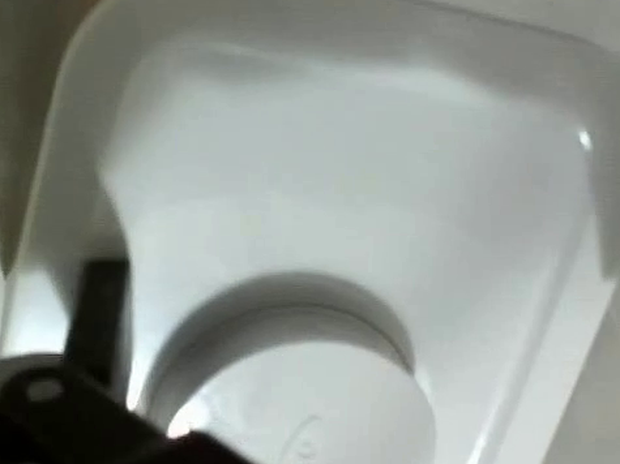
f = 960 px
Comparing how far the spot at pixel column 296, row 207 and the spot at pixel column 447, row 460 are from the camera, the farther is the spot at pixel column 447, row 460.
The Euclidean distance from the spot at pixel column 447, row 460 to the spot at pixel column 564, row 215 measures 52 millimetres.
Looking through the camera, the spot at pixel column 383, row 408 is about 171 millimetres away.
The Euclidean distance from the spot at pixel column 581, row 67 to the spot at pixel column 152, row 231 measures 75 millimetres.
